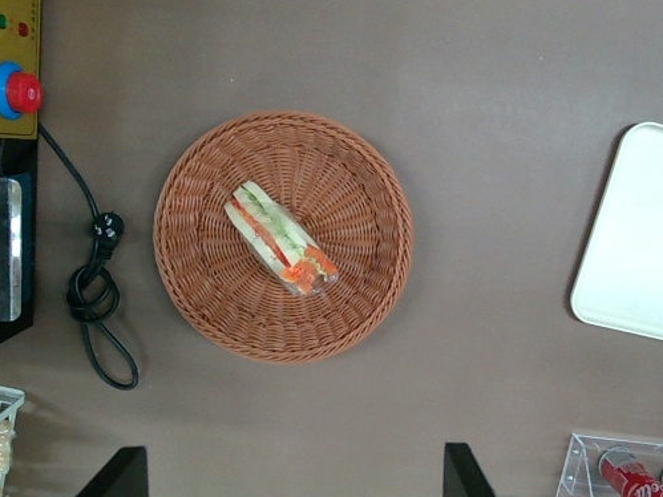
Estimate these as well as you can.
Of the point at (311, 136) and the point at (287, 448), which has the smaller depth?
point at (311, 136)
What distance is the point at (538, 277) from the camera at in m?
0.652
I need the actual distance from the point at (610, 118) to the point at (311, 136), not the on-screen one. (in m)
0.372
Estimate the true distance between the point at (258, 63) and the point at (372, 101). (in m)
0.142
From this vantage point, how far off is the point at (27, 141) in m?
0.606
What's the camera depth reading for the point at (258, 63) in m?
0.615
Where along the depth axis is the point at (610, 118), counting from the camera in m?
0.616
